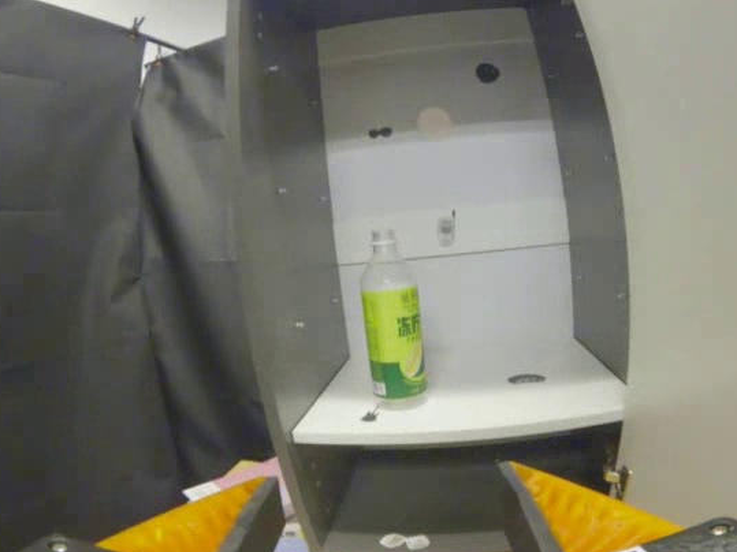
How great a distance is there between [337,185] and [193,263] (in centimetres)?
60.8

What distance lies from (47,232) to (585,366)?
46.73 inches

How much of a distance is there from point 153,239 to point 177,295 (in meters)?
0.201

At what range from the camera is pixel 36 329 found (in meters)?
0.825

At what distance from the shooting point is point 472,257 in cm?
69.1

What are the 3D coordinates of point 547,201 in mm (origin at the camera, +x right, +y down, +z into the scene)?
(291, -133, 656)

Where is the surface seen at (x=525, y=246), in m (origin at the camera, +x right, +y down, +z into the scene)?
(0.255, -0.051, 0.673)

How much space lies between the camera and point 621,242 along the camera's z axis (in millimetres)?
422

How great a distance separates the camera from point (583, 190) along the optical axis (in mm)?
542

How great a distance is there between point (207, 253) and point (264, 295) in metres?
0.762

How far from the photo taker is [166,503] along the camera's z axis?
101.9 cm

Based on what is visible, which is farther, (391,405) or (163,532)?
(391,405)

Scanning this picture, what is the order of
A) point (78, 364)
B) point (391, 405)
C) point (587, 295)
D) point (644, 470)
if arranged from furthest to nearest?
point (78, 364) → point (587, 295) → point (391, 405) → point (644, 470)

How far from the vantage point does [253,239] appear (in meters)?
0.425

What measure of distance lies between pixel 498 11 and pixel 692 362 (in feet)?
2.314

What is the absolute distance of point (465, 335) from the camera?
0.713 meters

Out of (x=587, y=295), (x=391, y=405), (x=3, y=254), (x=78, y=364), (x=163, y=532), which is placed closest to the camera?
(x=163, y=532)

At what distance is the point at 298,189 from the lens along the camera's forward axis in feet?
1.846

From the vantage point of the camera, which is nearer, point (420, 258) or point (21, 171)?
point (420, 258)

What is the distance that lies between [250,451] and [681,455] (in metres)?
1.134

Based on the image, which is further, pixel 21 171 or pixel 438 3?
pixel 21 171

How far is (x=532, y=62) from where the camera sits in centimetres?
62.3

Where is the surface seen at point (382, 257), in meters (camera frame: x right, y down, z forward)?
(0.016, -0.024, 0.494)
